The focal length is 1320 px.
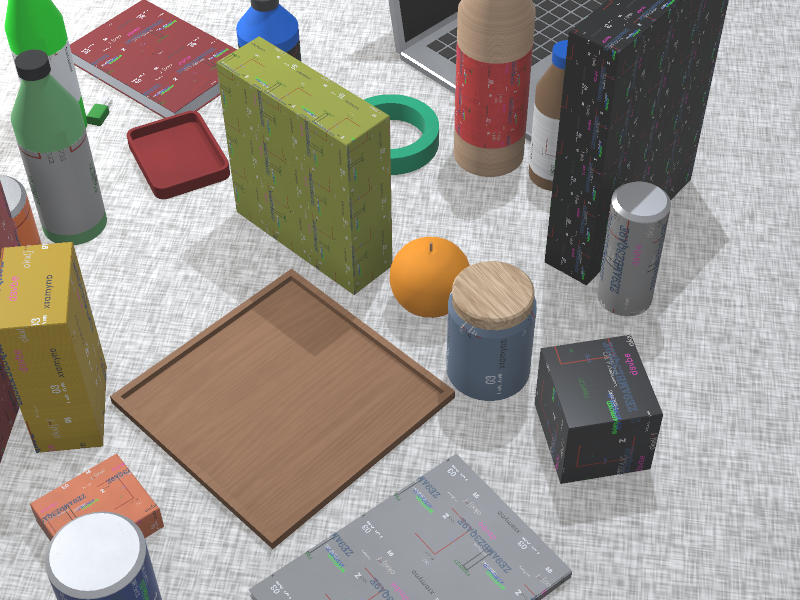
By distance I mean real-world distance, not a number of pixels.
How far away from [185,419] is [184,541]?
0.126 m

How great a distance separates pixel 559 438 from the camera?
3.668 ft

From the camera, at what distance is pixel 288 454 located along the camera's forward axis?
45.67 inches

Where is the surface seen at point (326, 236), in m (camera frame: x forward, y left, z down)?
(1.263, 0.070, -0.061)

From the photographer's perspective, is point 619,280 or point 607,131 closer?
point 607,131

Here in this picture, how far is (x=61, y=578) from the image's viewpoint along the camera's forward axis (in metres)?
0.957

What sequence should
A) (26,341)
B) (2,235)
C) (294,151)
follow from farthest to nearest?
(294,151) > (2,235) > (26,341)

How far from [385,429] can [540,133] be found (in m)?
0.364

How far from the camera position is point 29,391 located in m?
1.103

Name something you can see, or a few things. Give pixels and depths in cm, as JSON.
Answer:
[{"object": "bottle", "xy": [56, 154], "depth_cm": 125.1}]

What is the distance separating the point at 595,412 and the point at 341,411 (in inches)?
9.32

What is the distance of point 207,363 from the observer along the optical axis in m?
1.230

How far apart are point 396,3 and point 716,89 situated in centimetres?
37.6

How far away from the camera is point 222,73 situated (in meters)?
1.229

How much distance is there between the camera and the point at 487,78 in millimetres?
1307

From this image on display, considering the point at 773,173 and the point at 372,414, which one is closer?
the point at 372,414

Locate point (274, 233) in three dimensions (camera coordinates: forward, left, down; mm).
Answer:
(1336, 127, -67)

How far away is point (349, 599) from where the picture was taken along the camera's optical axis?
1056 mm
